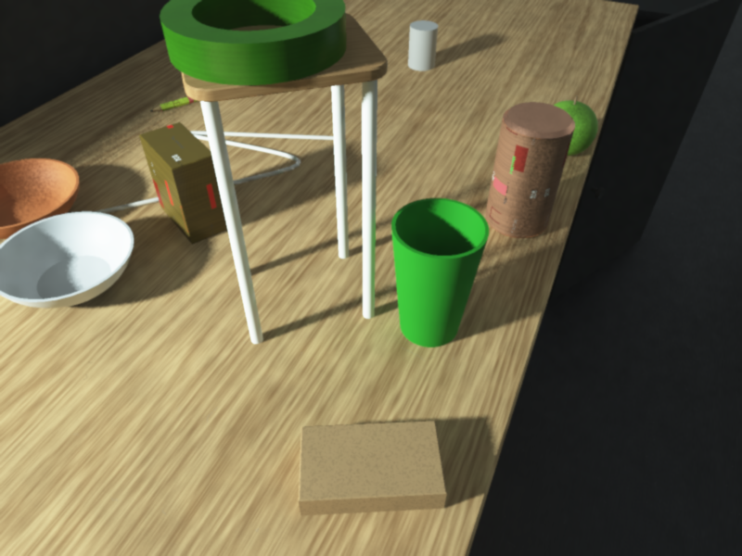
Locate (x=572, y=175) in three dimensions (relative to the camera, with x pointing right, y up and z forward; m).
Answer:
(0.239, 0.121, 0.678)

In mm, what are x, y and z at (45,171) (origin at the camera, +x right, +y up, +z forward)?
(-362, 118, 638)

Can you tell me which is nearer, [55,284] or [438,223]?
[438,223]

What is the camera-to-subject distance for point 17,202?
627 mm

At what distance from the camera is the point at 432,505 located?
38.0 centimetres

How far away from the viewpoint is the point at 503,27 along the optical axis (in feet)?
3.358

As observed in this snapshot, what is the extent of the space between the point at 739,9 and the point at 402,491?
4024 mm

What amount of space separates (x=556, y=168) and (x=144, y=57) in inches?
27.78

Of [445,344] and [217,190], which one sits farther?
[217,190]

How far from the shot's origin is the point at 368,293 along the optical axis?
0.488m

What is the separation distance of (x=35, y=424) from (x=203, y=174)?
255mm

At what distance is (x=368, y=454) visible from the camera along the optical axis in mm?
389

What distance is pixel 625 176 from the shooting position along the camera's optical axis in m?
1.444

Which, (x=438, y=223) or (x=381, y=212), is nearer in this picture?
(x=438, y=223)

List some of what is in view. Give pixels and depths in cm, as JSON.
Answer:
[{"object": "bowl", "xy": [64, 259], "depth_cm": 55.9}]

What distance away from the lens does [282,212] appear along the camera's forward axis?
2.042 ft

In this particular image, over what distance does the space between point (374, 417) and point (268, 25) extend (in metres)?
0.294

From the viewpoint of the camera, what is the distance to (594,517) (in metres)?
1.158
